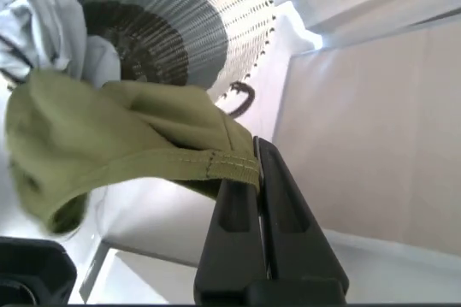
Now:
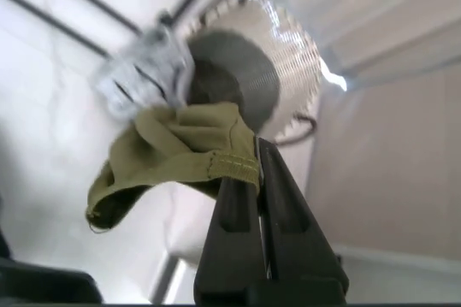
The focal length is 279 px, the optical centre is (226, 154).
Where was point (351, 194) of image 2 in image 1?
[315, 168]
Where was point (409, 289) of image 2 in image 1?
[365, 272]
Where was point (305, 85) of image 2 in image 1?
[254, 43]
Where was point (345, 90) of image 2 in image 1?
[318, 48]
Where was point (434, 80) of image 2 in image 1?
[416, 40]
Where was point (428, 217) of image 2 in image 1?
[393, 197]
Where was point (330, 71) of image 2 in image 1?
[304, 24]
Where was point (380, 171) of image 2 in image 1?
[347, 144]
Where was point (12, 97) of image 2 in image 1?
out of view
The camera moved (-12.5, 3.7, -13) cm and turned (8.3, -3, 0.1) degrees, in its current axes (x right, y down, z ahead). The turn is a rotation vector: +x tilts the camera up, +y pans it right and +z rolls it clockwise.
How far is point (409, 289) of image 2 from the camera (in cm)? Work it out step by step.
In image 1: (365, 272)
Lens distortion: small
Without the rotation = (365, 272) rotated by (-8.3, 3, -0.1) degrees = (396, 327)
Disparity in y = 327 − 289 = 38 px
Pixels from centre = 327 − 154 = 173 px
Depth = (focal length × move down − pixels from centre × move ahead) / disparity = (279 × 3.7 − 173 × (-13)) / 38 = (1032.3 − (-2249)) / 38 = 3281.3 / 38 = 86.4 cm
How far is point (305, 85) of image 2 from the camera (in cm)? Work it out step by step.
In image 1: (254, 43)
Lens distortion: small
Without the rotation = (254, 43) rotated by (-8.3, 3, -0.1) degrees = (267, 87)
Disparity in x = 267 − 305 = -38 px
Pixels from centre = 267 − 226 = 41 px
Depth = (focal length × move right − pixels from centre × move ahead) / disparity = (279 × (-12.5) − 41 × (-13)) / (-38) = (-3487.5 − (-533)) / (-38) = -2954.5 / (-38) = 77.8 cm
